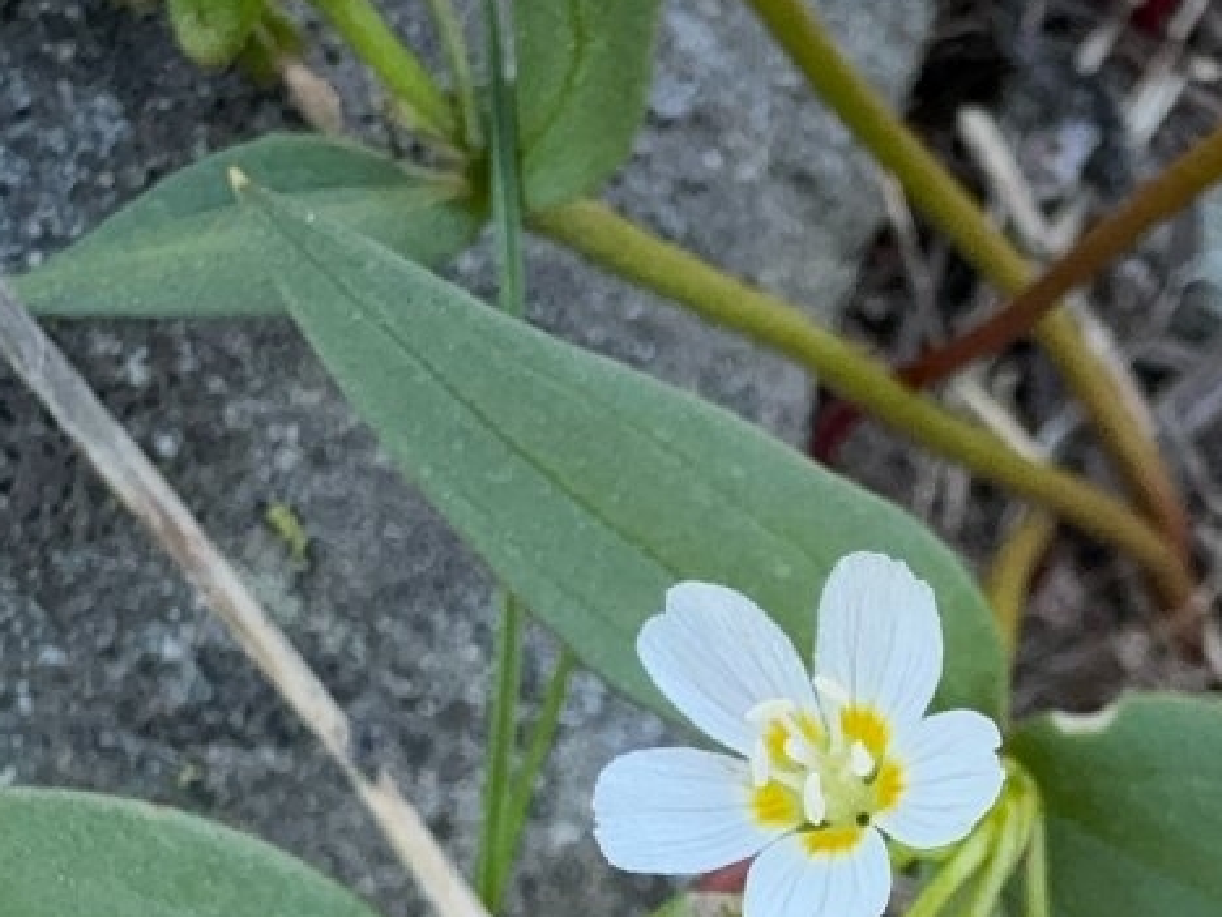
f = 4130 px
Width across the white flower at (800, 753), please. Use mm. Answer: 15 mm.
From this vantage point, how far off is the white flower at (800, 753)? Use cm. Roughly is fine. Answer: 16 cm.
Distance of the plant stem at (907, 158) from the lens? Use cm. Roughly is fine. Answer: 19 cm.
